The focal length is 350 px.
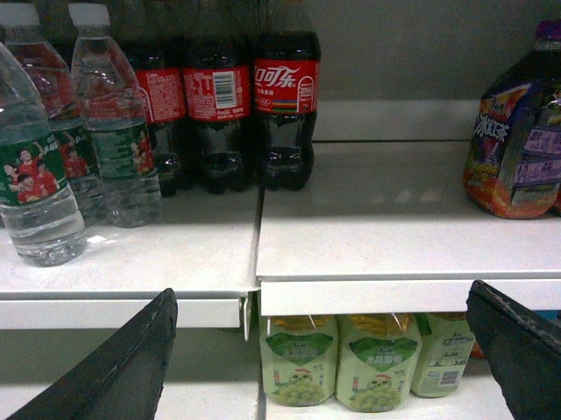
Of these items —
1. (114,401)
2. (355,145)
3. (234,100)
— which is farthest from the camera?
(355,145)

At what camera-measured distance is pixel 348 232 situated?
383 mm

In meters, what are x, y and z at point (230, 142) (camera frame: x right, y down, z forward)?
(-0.072, -0.094, 0.442)

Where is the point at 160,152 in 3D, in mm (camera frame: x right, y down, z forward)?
(-160, -81, 441)

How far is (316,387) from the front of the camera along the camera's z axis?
453 mm

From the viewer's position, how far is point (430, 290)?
12.80 inches

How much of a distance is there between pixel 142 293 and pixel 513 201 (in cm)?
40.1

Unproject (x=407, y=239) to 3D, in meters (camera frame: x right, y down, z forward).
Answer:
(0.127, 0.024, 0.371)

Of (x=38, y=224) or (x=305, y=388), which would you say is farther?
(x=305, y=388)

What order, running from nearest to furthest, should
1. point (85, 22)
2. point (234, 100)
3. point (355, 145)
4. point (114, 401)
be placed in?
point (114, 401) → point (85, 22) → point (234, 100) → point (355, 145)

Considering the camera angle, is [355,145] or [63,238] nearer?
[63,238]

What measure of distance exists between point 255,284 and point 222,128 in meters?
0.206

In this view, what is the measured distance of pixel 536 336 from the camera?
0.246 ft

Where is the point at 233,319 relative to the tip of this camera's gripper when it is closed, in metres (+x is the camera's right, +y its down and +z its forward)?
(-0.058, 0.072, 0.220)

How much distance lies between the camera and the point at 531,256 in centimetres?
34.0

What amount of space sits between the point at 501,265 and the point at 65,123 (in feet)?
1.473

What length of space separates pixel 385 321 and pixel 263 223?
16.7cm

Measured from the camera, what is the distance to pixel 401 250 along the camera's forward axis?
0.353 meters

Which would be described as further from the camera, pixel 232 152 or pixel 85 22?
pixel 232 152

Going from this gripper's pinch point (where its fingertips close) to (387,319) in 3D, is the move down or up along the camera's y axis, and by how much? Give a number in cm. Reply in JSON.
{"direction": "down", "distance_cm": 8.4}

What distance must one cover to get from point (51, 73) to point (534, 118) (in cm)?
47.6

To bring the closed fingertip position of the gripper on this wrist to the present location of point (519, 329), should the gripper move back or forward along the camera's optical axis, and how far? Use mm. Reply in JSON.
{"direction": "back", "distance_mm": 22}

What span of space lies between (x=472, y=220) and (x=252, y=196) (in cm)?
27.1

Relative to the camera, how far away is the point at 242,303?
1.064 ft

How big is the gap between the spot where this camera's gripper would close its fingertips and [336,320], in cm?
31.4

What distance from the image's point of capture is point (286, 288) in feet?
1.010

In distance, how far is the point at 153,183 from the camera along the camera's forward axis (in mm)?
415
